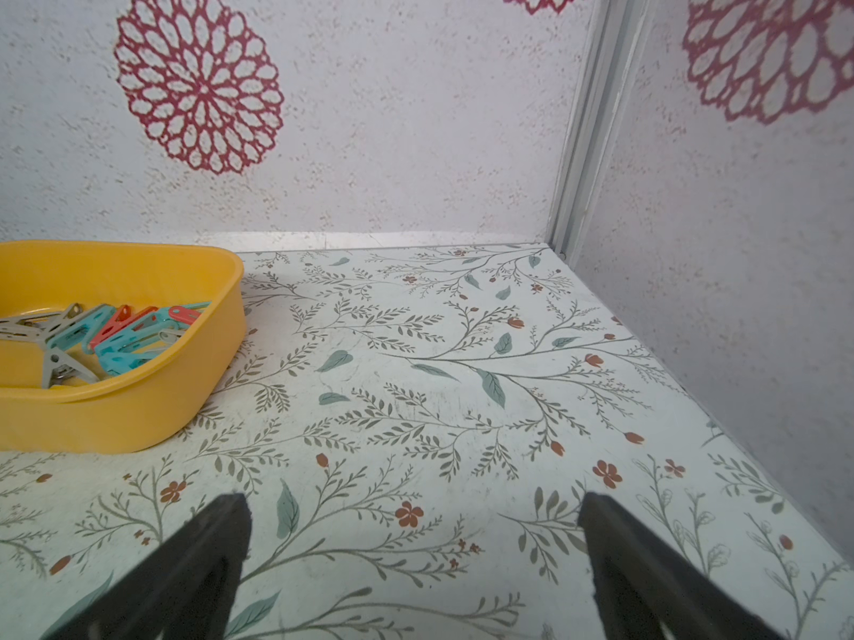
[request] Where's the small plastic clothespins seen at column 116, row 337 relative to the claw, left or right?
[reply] Left
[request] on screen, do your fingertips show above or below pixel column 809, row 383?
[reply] Below
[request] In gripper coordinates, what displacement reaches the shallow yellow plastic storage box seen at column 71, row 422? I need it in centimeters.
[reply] Left: 19.4 cm, then down: 5.3 cm, then forward: 9.1 cm
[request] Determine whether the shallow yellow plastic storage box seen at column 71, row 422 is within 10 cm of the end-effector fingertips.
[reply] No
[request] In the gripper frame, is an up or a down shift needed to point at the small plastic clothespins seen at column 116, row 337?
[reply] Down
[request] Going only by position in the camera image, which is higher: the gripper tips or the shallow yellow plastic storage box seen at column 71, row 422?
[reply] The shallow yellow plastic storage box seen at column 71, row 422
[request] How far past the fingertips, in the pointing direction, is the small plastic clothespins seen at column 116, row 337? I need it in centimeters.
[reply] Around 19.5 cm
